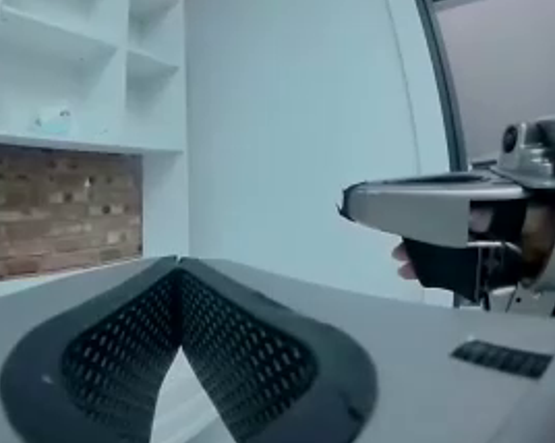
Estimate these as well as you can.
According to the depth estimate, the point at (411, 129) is 40.7 in from the camera.
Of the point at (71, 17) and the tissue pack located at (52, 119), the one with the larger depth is the point at (71, 17).
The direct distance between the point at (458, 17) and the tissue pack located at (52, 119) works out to 61.2 in.
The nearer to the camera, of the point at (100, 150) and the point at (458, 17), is the point at (100, 150).
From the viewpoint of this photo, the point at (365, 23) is 39.8 in away.
